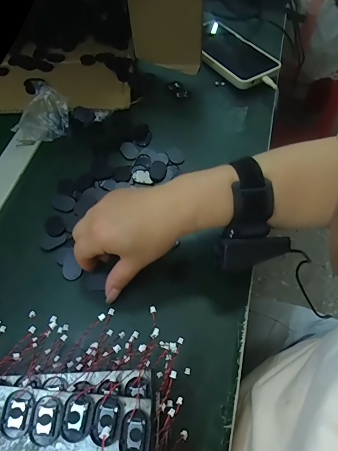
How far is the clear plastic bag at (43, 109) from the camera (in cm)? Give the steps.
Endpoints: (40, 81), (40, 141)
Physical span ≈ 7.8 cm
Apparent span = 141 - 81 = 60 px
Focal length ≈ 340 px
Depth = focal length × physical span / apparent span = 340 × 7.8 / 60 = 44.2 cm
